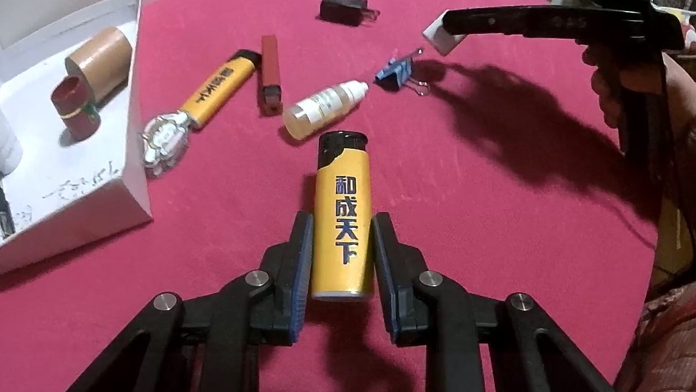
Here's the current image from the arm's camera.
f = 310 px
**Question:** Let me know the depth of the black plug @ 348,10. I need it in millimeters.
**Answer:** The black plug @ 348,10 appears at a camera distance of 276 millimeters.

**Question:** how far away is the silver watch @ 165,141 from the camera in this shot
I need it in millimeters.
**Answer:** Measured from the camera, the silver watch @ 165,141 is 160 millimeters away.

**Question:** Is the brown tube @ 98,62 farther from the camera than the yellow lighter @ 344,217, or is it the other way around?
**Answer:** Between the brown tube @ 98,62 and the yellow lighter @ 344,217, the object deeper in the scene is the brown tube.

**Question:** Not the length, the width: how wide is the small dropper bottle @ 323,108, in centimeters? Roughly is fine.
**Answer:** A gripper closing on the small dropper bottle @ 323,108 needs an opening of about 2 centimeters.

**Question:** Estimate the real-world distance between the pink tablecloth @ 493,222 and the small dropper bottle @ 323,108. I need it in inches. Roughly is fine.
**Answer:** The pink tablecloth @ 493,222 and the small dropper bottle @ 323,108 sit about 5 inches from each other.

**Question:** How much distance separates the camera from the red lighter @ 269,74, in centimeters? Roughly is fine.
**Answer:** Along the camera's viewing axis, the red lighter @ 269,74 is 20 centimeters out.

